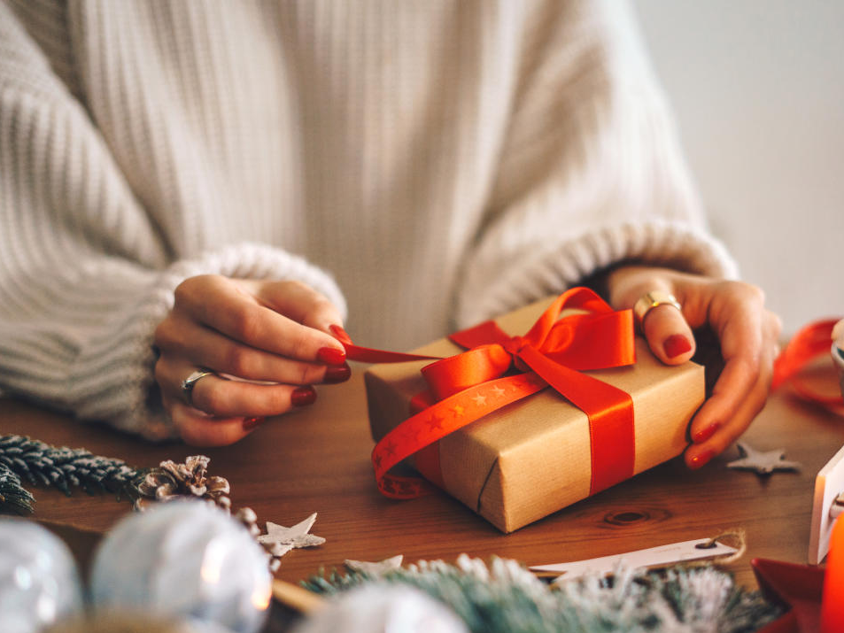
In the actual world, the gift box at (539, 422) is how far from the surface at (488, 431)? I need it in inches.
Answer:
1.1 inches
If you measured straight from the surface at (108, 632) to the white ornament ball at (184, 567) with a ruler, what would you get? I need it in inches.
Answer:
1.5 inches
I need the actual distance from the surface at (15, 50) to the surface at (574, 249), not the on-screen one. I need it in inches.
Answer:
18.0 inches
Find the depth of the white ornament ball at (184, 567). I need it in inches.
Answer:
11.7 inches
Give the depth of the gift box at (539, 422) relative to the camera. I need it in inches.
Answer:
19.1 inches
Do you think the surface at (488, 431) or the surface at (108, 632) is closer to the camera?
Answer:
the surface at (108, 632)
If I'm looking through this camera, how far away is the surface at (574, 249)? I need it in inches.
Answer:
27.8 inches
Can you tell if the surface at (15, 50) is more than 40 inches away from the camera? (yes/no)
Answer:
no
